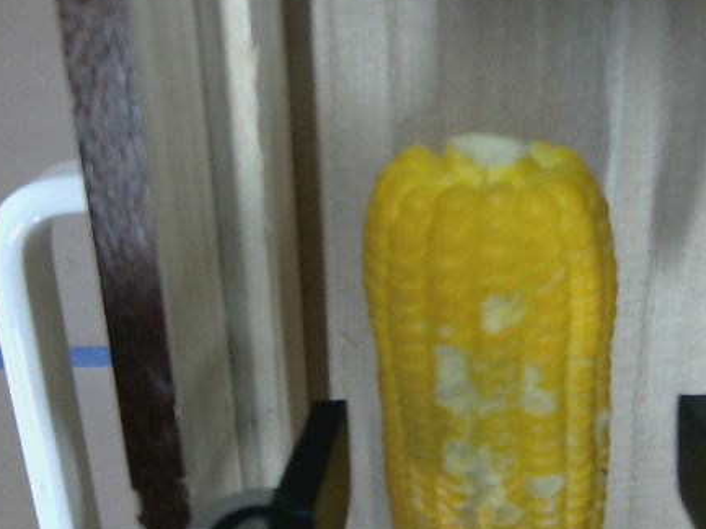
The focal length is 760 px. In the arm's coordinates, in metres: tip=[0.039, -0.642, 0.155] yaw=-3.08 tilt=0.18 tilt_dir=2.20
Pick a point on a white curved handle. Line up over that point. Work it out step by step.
White curved handle: at (20, 271)
Going straight down, the gripper lands at: (509, 432)
Gap right in the image: about -0.095 m
Gap up in the image: about 0.040 m
Image right, in the arm's axes = (cos(yaw), sin(yaw)) = (cos(-3.08), sin(-3.08)) = (-0.998, -0.062)
Image up, in the arm's axes = (-sin(yaw), cos(yaw)) = (0.062, -0.998)
Move = gap right * image right + gap up * image up = -0.095 * (-0.998, -0.062) + 0.040 * (0.062, -0.998) = (0.097, -0.034) m
Target = tip + move = (0.039, -0.642) + (0.097, -0.034) = (0.136, -0.676) m
Length of the move = sqrt(0.097^2 + (-0.034)^2) = 0.103 m
Already lined up (within 0.02 m)? 0.103 >= 0.02, so no
